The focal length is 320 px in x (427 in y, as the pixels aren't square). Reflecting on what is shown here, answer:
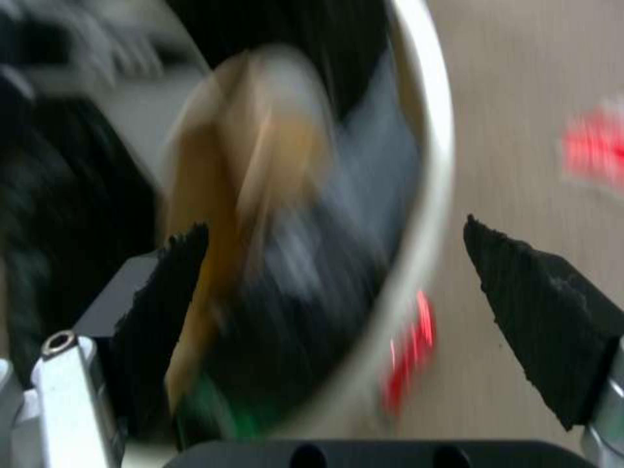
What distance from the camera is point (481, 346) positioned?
1.469 feet

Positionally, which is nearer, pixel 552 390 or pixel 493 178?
pixel 552 390

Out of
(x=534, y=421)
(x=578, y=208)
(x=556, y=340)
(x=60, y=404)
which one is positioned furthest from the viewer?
(x=578, y=208)

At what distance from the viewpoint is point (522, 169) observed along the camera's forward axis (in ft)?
1.783

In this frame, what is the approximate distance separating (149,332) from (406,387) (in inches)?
16.68

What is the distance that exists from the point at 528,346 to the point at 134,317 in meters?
0.109

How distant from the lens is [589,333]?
7.3cm

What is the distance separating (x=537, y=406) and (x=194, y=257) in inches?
18.52

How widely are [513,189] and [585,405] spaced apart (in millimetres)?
545

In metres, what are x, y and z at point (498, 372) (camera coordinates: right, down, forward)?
(0.253, 0.141, 0.430)

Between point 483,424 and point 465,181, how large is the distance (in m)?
0.300

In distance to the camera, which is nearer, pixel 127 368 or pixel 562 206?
pixel 127 368

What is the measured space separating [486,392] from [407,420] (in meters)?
0.109

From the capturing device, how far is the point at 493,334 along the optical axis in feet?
1.488

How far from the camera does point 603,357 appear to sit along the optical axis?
71 mm

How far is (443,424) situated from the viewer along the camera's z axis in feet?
1.353

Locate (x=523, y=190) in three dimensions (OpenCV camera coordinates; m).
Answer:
(0.358, -0.055, 0.534)

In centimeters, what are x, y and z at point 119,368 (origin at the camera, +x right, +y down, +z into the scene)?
(-4.4, 2.3, 7.2)

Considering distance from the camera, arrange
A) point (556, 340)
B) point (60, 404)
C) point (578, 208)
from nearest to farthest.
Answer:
point (60, 404) → point (556, 340) → point (578, 208)

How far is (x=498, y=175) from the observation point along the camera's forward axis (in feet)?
1.792

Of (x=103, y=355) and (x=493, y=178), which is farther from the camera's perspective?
(x=493, y=178)

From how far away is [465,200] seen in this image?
1.789ft

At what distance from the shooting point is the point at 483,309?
47.2cm
